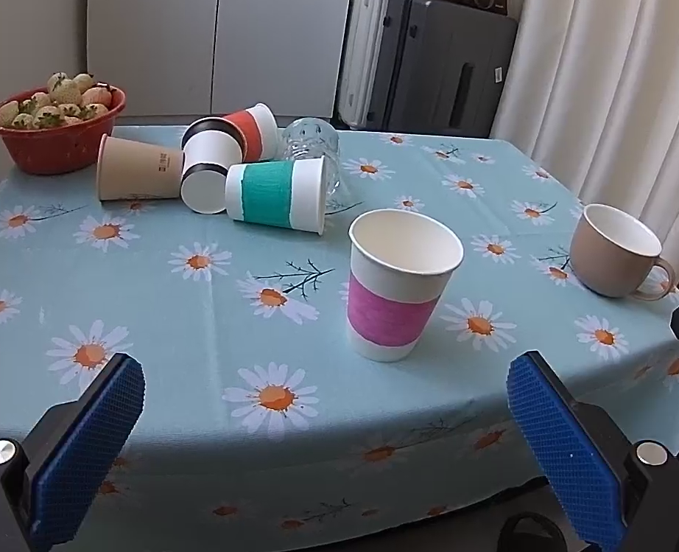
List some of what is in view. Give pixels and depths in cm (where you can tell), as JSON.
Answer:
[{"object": "flowered tablecloth", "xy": [194, 314], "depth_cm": 33.6}, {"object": "pink-banded paper cup", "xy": [400, 284], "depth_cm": 27.6}, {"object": "beige mug", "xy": [618, 251], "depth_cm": 39.0}, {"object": "clear glass", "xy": [316, 148]}]

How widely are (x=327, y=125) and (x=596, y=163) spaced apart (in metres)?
0.920

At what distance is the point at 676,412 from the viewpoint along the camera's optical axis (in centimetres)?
41.6

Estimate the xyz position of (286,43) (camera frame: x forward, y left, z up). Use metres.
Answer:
(1.577, 0.201, 0.887)

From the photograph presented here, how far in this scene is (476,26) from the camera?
1207mm

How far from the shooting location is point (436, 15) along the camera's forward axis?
116.5 cm

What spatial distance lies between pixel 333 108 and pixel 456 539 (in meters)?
1.643

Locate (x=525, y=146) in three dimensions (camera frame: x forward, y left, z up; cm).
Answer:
(134.5, -60.5, 40.8)

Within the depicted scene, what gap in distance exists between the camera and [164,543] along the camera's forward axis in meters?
0.317

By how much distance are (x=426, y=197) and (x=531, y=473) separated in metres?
0.365

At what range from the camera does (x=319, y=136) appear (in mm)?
480

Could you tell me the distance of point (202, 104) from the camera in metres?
1.644

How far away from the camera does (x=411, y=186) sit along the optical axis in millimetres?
569

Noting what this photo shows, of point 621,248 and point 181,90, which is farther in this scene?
point 181,90

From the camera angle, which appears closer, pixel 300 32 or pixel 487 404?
pixel 487 404

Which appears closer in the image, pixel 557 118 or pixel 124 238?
pixel 124 238

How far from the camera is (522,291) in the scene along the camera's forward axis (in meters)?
0.426

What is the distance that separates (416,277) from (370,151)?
1.347 feet
